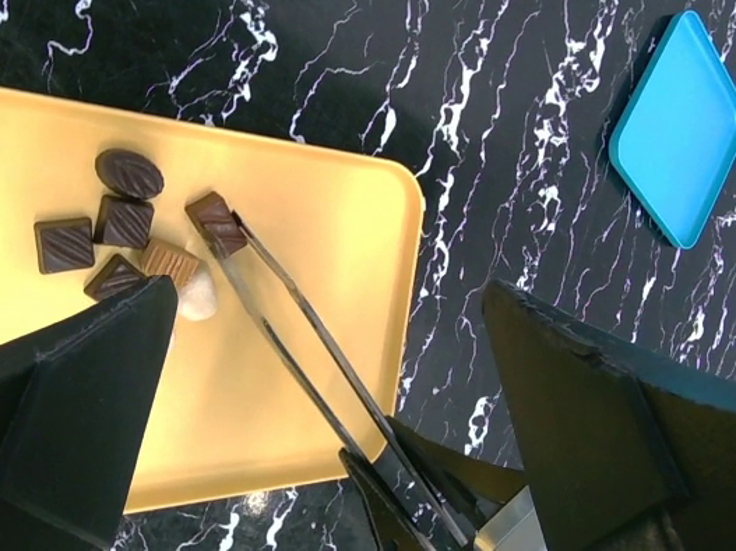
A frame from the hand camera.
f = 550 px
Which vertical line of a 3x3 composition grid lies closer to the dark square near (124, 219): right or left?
Left.

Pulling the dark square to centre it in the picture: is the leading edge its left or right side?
Right.

